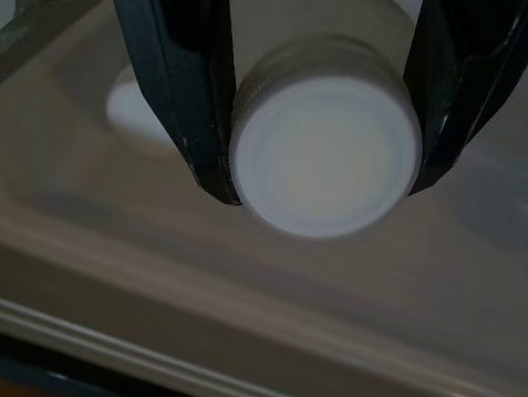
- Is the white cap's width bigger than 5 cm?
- nope
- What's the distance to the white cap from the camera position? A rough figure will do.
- roughly 8 cm
